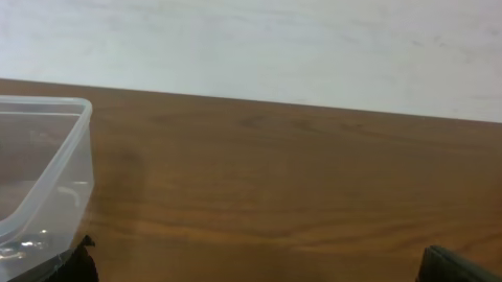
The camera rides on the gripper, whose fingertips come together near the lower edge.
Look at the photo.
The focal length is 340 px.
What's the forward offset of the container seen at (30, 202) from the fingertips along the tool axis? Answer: For the fingertips to be even with the container seen at (30, 202), the arm must advance 11.0 centimetres.
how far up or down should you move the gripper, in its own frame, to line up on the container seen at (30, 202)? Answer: The up/down move of the end effector in its own frame that lines it up with the container seen at (30, 202) is 4.9 centimetres down.
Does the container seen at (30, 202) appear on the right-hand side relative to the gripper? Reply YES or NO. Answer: NO
